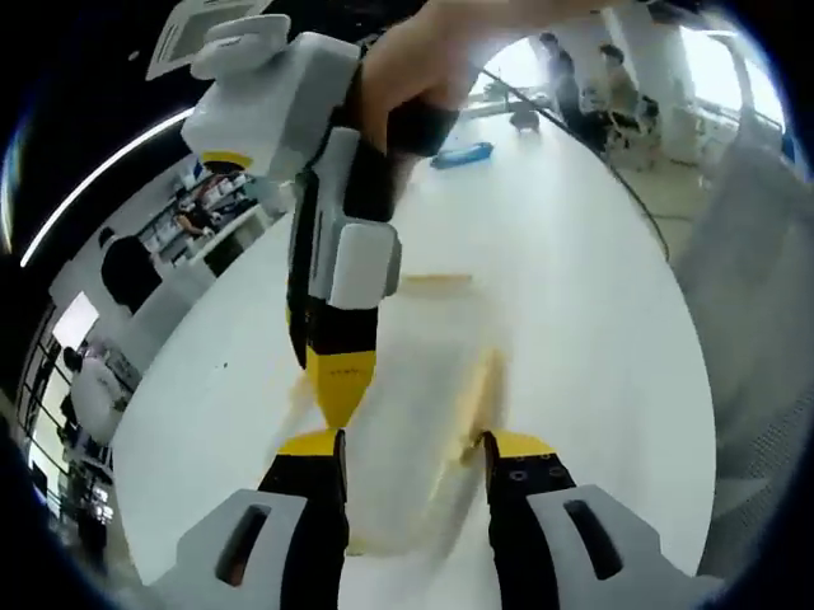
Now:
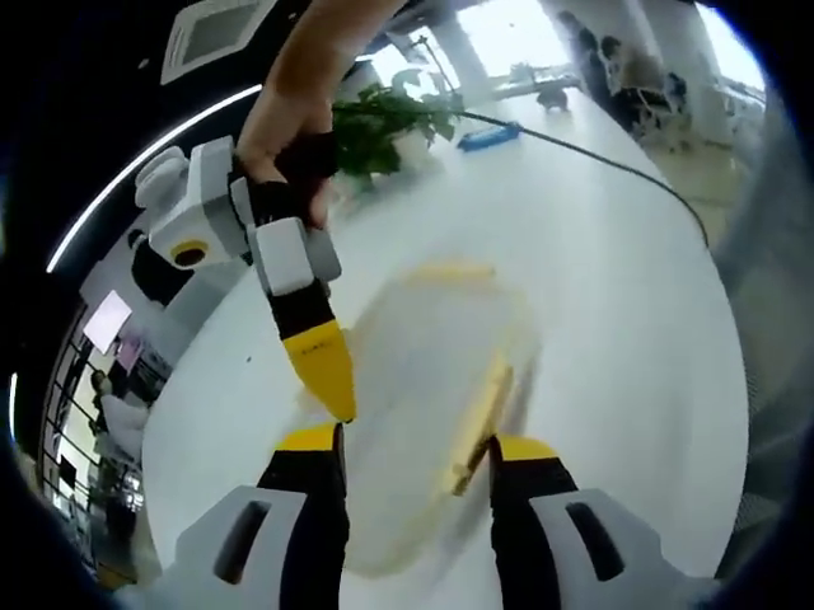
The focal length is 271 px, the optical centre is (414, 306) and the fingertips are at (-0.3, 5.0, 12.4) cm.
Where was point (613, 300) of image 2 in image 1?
[580, 305]
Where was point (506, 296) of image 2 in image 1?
[483, 302]
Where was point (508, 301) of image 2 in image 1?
[485, 307]
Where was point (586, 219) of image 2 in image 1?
[554, 232]
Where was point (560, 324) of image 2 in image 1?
[533, 327]
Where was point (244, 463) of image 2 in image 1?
[226, 471]
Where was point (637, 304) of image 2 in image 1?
[602, 308]
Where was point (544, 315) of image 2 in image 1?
[519, 319]
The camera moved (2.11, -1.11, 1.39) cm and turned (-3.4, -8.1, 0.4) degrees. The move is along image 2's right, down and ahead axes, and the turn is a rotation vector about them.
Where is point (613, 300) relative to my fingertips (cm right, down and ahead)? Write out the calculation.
Match in image 1: (580, 305)
Lens distortion: too large to triangulate
Estimated depth ≈ 16.9 cm
Right of the camera ≈ 15.5 cm
Down from the camera ≈ -0.5 cm
Offset = (right, down, depth) - fingertips = (15.5, -0.5, 16.9) - (-0.3, 5.0, 12.4) = (15.8, -5.5, 4.5) cm
Would closing now pinch that exact spot? no
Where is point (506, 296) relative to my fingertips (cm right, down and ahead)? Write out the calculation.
Match in image 1: (483, 302)
Lens distortion: too large to triangulate
Estimated depth ≈ 22.8 cm
Right of the camera ≈ 8.1 cm
Down from the camera ≈ -0.9 cm
Offset = (right, down, depth) - fingertips = (8.1, -0.9, 22.8) - (-0.3, 5.0, 12.4) = (8.4, -5.9, 10.4) cm
Would closing now pinch that exact spot? no
